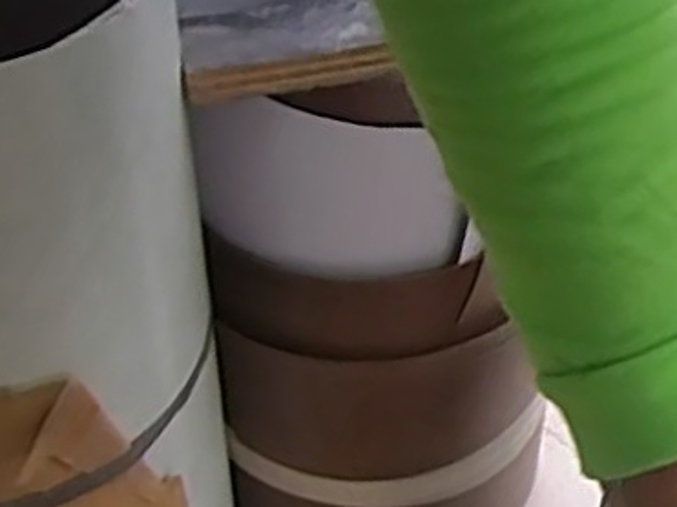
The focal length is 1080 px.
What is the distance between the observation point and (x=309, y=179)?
1.955 ft

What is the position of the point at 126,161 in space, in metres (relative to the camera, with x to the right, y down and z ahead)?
(-0.098, -0.042, 0.511)

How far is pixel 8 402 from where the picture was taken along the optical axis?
0.52 m

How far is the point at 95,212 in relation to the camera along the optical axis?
1.631 feet

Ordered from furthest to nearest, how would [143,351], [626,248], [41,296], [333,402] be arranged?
[333,402], [143,351], [41,296], [626,248]

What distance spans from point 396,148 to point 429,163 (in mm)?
24

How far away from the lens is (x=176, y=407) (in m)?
0.60

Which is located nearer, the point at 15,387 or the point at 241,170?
the point at 15,387

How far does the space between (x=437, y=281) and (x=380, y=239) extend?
2.05 inches

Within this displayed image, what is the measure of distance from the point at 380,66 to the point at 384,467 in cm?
28.3

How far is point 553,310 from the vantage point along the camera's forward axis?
31.0 centimetres

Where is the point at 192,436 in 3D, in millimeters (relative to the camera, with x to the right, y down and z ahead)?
(-84, 105, 617)

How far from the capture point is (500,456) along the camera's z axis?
2.584 ft

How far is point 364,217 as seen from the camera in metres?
0.61

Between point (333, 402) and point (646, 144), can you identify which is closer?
point (646, 144)

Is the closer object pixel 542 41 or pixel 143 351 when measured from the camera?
pixel 542 41

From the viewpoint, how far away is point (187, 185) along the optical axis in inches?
22.66

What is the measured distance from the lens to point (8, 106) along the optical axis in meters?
0.45

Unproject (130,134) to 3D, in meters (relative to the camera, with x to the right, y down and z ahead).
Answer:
(-0.096, -0.055, 0.509)

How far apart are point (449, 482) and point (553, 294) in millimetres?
486

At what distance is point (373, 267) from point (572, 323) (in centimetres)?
33.9

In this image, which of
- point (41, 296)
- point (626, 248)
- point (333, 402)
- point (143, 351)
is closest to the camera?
point (626, 248)

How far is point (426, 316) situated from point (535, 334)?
351 millimetres
